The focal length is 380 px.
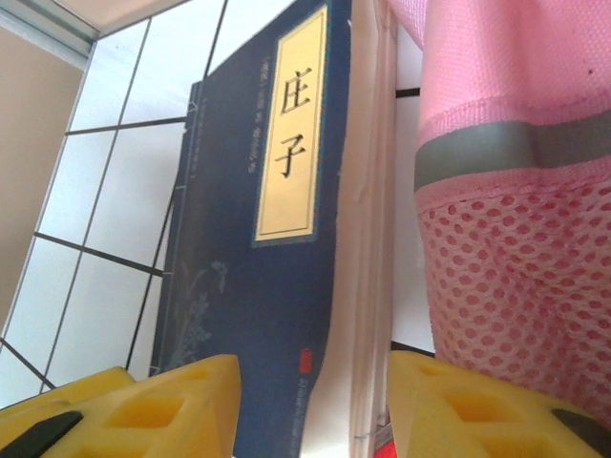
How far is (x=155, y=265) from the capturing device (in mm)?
229

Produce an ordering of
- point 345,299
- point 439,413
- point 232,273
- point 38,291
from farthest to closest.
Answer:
1. point 38,291
2. point 232,273
3. point 345,299
4. point 439,413

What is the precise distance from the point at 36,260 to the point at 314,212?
323mm

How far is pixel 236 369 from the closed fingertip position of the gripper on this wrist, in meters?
0.02

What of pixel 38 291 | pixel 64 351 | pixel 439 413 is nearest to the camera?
pixel 439 413

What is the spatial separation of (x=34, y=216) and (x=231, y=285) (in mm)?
371

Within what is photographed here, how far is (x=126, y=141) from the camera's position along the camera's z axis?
0.942ft

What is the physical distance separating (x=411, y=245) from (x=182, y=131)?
6.86 inches

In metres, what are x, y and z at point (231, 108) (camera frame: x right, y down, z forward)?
(-0.037, -0.062, 0.188)

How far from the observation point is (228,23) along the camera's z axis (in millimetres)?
243

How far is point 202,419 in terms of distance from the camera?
65 millimetres

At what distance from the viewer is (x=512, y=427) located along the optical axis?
0.191 feet

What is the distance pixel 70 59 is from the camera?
42.4 centimetres

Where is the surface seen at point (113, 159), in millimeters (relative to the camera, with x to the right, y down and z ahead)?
(-150, -57, 293)

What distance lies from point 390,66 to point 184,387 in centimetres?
13.7

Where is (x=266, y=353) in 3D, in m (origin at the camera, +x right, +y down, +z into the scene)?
(-0.013, 0.042, 0.130)

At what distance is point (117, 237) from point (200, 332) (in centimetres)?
13.9

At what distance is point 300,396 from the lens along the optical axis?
119 mm

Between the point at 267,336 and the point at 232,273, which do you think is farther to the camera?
the point at 232,273

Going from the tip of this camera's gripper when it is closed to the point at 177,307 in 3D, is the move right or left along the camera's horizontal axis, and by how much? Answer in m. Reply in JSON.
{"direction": "left", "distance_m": 0.065}

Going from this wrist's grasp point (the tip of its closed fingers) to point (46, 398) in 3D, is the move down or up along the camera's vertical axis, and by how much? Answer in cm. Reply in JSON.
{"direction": "down", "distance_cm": 3.5}

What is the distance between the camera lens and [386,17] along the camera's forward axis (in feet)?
0.50

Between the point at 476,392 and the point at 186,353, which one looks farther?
the point at 186,353

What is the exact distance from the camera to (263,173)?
0.15m

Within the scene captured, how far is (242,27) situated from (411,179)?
0.16 m

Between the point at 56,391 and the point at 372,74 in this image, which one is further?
the point at 56,391

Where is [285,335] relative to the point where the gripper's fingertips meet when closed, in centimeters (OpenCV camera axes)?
(-0.9, 0.0, 3.3)
